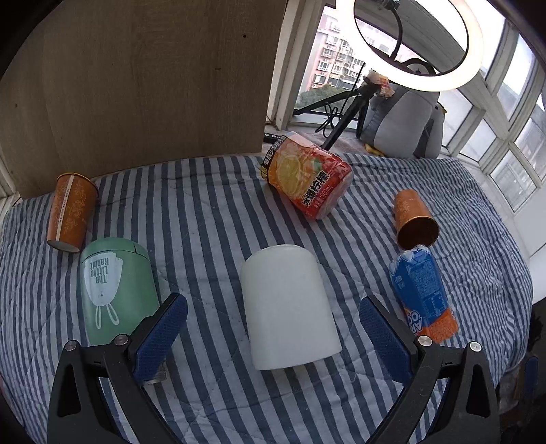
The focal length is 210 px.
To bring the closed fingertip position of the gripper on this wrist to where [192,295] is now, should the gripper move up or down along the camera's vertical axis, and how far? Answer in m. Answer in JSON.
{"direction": "down", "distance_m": 0.028}

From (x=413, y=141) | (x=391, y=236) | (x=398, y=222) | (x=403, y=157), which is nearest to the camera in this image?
(x=398, y=222)

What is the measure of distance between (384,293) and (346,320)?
0.07 metres

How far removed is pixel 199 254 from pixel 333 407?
0.717ft

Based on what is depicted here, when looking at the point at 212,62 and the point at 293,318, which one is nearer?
the point at 293,318

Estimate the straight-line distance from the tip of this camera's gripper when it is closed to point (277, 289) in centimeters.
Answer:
1.4

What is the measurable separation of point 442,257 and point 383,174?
0.20 m

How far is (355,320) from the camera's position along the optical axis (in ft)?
0.69

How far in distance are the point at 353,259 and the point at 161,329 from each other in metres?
0.23

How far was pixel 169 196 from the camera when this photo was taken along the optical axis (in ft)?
0.81

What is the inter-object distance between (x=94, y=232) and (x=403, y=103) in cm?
60.7

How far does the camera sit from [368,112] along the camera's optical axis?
39.3 centimetres

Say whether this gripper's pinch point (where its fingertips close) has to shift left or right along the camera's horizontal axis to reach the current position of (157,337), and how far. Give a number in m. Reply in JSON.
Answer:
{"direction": "left", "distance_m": 0.049}

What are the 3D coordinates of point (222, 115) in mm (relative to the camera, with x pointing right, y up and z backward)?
(-75, 172, -268)

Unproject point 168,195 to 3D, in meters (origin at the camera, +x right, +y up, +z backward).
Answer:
(-0.138, 0.049, -0.248)

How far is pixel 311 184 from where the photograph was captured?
20.8 centimetres

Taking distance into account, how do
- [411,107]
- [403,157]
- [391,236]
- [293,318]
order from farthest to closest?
[403,157] → [411,107] → [391,236] → [293,318]

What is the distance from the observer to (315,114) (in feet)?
1.46

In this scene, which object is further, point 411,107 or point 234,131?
point 411,107

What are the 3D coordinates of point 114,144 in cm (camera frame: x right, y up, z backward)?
(-24.3, 13.4, -23.2)

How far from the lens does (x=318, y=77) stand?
353mm

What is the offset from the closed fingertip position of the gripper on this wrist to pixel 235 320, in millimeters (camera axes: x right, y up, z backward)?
(-37, -50, -59)

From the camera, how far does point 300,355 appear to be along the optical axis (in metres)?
0.12

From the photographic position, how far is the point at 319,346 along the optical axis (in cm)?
12.4

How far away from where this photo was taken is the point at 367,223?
293 mm

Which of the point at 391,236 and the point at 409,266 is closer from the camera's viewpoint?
the point at 409,266

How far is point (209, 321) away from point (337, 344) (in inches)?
4.70
